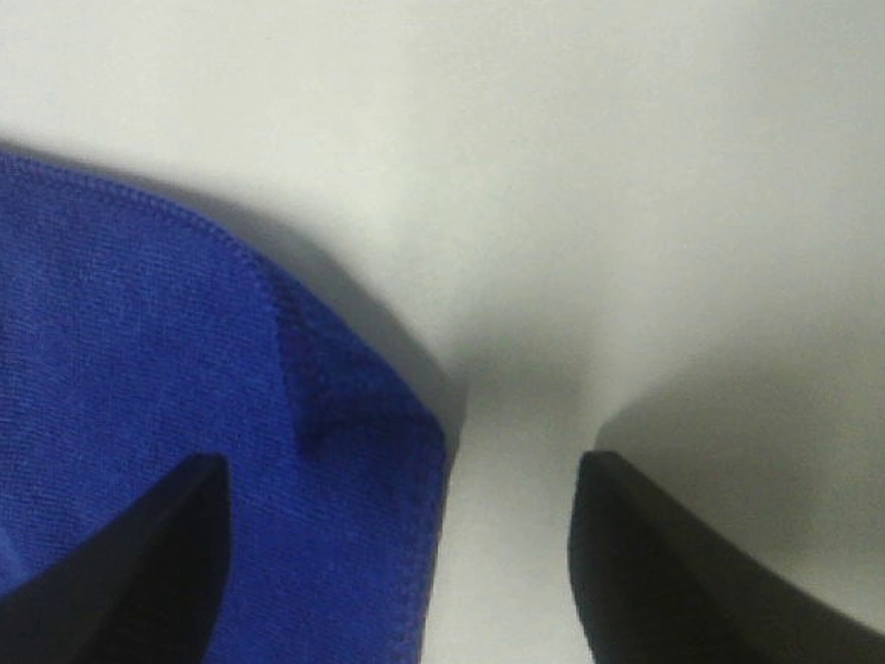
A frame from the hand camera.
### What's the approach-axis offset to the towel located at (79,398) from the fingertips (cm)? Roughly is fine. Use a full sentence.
The forward distance from the fingertips along the gripper's pointing direction to the towel located at (79,398) is 5 cm.

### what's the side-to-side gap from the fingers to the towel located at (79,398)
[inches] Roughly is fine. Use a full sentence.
The side offset from the fingertips to the towel located at (79,398) works out to 3 in to the left.

